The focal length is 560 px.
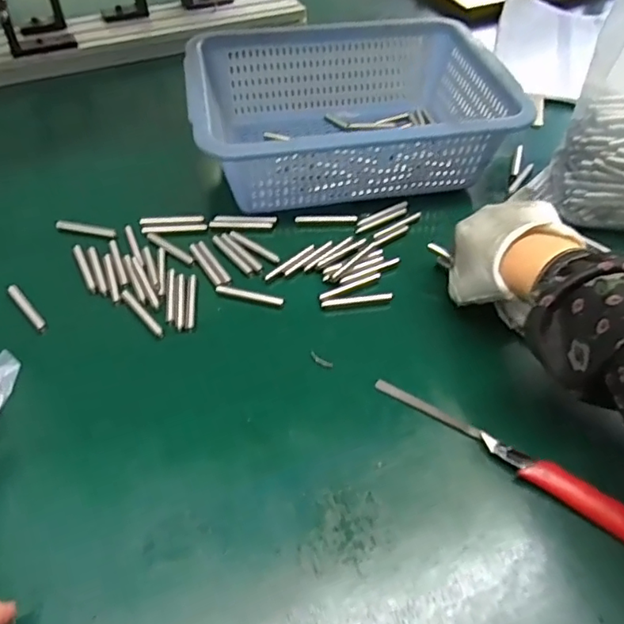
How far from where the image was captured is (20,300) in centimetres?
45.8

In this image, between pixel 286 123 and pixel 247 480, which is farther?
pixel 286 123

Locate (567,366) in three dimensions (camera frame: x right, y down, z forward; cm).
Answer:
(15.1, 3.2, 33.1)

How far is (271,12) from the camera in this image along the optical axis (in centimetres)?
81.4

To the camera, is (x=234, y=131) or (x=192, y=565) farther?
(x=234, y=131)

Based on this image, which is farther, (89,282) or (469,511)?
(89,282)

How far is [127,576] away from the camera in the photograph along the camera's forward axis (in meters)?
0.32

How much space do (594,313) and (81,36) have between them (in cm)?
73.4

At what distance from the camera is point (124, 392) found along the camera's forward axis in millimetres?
402

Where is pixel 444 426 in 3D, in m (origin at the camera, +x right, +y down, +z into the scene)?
(0.092, 0.079, 0.386)

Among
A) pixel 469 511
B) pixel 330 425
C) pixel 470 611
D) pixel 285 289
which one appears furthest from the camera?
pixel 285 289

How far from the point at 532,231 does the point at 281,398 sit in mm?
207

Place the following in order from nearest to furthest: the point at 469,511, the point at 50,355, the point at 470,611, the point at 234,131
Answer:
the point at 470,611, the point at 469,511, the point at 50,355, the point at 234,131

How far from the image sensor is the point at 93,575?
0.32m

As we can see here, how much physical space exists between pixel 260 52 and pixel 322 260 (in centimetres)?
28.4

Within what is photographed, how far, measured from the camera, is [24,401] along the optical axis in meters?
0.40

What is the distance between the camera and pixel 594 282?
0.33 m

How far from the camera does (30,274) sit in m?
0.48

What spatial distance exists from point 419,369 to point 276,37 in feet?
1.37

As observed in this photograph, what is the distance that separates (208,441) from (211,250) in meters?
0.19

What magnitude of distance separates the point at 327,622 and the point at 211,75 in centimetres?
53.4

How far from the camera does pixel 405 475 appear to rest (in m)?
0.36

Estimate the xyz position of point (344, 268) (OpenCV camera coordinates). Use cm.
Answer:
(2.8, -3.8, 48.0)
